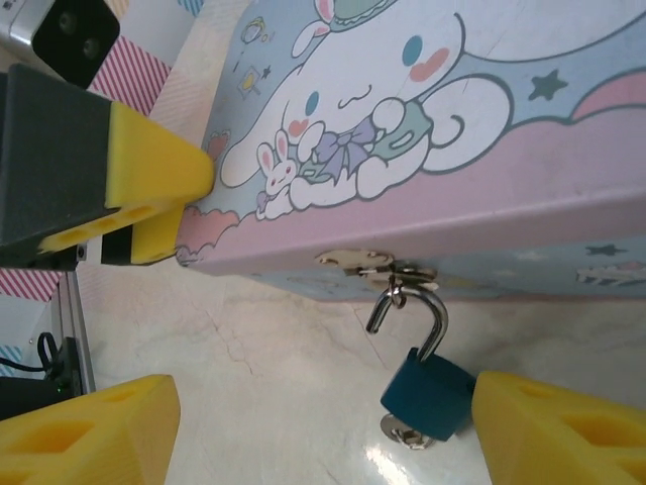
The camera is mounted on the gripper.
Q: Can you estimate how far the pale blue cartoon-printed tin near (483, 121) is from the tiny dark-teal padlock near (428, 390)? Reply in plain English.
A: The distance of the tiny dark-teal padlock near (428, 390) from the pale blue cartoon-printed tin near (483, 121) is about 7.9 cm.
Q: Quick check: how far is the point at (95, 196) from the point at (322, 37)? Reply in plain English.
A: As the crow flies, the point at (95, 196) to the point at (322, 37) is 8.7 cm.
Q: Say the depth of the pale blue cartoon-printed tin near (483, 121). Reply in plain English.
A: The pale blue cartoon-printed tin near (483, 121) is at a depth of 7.2 cm.
